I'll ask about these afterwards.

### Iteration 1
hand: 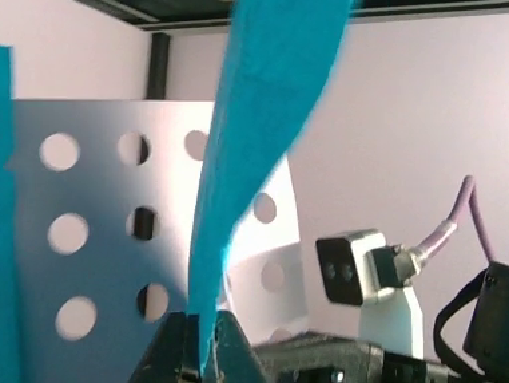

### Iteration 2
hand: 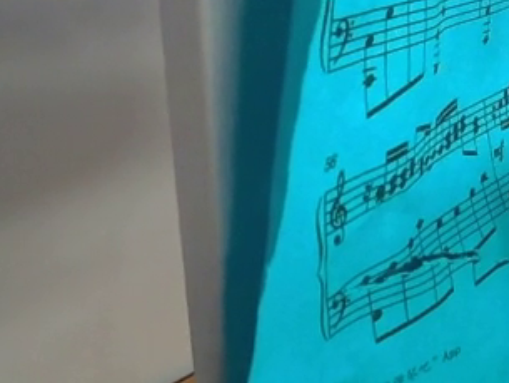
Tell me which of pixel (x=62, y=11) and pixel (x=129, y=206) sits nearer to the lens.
pixel (x=62, y=11)
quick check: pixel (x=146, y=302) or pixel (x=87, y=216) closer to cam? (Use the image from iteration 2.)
pixel (x=87, y=216)
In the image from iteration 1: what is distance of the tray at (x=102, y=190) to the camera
roughly 268 millimeters
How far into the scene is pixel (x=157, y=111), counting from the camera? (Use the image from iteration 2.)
roughly 587 millimeters
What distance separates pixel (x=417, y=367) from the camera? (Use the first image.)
roughly 270 millimeters
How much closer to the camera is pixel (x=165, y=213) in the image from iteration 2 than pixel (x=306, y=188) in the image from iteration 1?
143 millimeters
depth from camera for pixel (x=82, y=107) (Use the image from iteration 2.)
roughly 529 millimeters
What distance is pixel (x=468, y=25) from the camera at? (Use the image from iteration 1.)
roughly 704 millimeters
